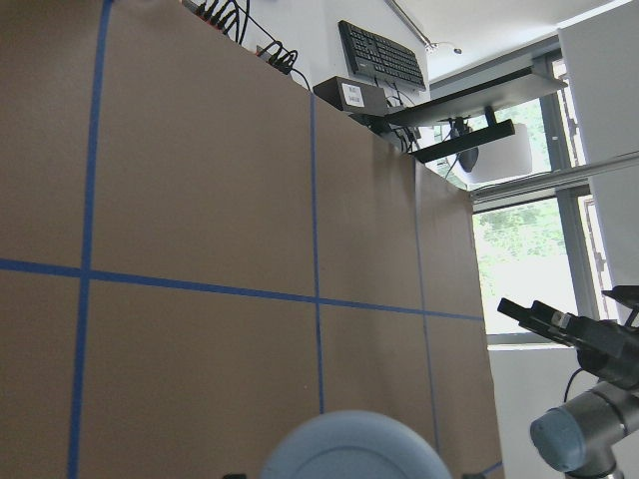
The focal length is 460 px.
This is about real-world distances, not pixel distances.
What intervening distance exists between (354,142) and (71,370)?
0.694 metres

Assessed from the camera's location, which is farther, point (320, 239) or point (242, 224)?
point (320, 239)

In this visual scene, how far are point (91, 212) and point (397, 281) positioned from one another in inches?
26.69

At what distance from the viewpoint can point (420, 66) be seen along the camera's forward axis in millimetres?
1624

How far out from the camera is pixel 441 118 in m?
1.125

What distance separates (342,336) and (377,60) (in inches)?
33.65

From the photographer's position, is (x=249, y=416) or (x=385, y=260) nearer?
(x=249, y=416)

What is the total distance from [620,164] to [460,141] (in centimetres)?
44.0

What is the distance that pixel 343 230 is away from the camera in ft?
2.939

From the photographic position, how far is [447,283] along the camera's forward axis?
1.237 meters

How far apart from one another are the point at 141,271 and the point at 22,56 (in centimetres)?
25.9

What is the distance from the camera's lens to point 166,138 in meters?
0.607

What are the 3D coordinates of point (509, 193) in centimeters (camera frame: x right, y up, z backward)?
(56.9, 14.5, -138.7)

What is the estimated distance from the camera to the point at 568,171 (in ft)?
4.238

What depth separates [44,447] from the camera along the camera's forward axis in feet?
1.445

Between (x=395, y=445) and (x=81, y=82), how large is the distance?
522 mm

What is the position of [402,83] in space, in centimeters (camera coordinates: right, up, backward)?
(25.7, 48.8, -142.9)

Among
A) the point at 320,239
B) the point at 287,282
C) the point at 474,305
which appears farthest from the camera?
the point at 474,305

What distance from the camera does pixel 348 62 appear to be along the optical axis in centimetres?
122.1

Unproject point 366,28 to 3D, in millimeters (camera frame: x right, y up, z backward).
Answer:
(137, 616, -1338)

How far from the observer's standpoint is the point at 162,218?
0.583m

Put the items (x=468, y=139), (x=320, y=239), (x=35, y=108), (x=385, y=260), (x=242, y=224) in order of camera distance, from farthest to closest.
(x=468, y=139)
(x=385, y=260)
(x=320, y=239)
(x=242, y=224)
(x=35, y=108)

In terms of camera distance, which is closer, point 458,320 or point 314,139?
point 314,139
